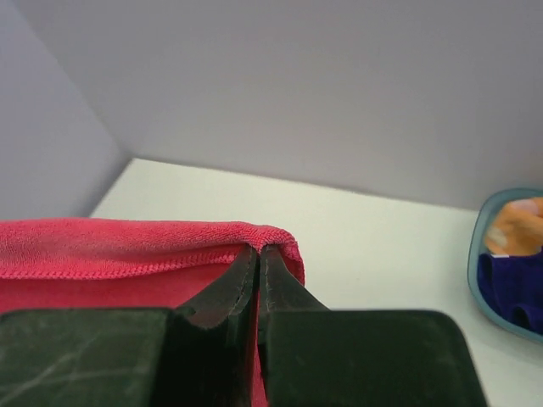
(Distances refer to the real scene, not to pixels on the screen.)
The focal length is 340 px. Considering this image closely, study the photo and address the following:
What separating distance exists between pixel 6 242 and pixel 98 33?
0.57 metres

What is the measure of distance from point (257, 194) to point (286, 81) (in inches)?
11.52

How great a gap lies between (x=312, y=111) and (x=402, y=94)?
5.97 inches

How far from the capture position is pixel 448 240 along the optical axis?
2.052ft

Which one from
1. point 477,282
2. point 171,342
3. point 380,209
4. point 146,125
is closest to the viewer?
point 171,342

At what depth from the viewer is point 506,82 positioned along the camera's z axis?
17.15 inches

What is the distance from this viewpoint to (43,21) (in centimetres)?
62.4

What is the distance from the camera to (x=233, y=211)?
2.486 feet

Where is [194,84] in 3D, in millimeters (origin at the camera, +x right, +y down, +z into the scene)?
(-147, -228, 626)

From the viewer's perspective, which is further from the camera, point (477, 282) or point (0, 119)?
point (0, 119)

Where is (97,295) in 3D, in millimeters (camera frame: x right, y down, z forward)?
(-92, 47, 175)

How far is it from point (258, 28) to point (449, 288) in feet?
1.72

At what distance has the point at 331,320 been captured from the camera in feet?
0.11

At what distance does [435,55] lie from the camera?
1.436ft

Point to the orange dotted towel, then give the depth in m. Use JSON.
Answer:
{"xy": [513, 225], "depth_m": 0.536}

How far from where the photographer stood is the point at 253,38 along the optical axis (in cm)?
50.9

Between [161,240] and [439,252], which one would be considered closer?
[161,240]

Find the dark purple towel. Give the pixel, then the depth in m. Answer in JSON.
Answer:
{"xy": [517, 288], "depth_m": 0.481}

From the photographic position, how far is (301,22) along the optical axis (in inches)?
18.21
